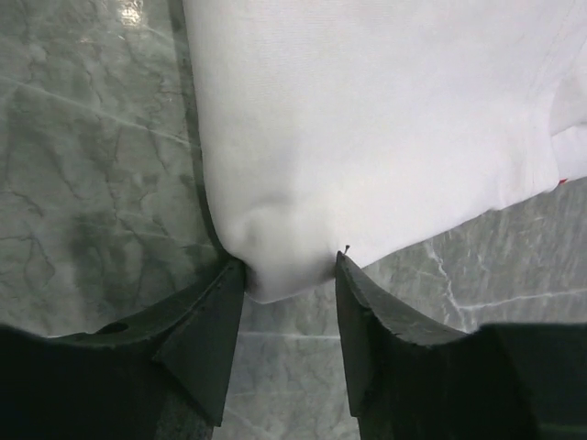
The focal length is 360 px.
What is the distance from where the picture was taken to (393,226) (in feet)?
0.57

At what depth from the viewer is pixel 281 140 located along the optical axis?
131 mm

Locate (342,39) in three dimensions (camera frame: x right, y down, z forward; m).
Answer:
(0.015, -0.063, 0.126)

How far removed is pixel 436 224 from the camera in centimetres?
19.0

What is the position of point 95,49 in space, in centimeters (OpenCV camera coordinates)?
(-5.9, -4.9, 10.4)

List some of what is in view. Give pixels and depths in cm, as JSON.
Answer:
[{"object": "shirt", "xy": [367, 119], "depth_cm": 14.7}]

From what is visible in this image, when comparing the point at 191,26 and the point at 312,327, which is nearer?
the point at 191,26

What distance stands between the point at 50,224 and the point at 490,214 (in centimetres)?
24.9

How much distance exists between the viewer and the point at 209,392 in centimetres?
9.5

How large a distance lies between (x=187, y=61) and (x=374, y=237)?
108 millimetres

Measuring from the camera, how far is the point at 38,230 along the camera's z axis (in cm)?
11.0

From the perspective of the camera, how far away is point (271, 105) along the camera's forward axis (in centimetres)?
12.4

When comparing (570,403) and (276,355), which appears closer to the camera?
(570,403)

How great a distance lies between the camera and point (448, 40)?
147 millimetres

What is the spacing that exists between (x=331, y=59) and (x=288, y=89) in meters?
0.02

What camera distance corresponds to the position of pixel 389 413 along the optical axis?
0.06 metres

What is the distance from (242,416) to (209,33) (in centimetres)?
17.4

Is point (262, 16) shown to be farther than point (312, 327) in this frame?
No
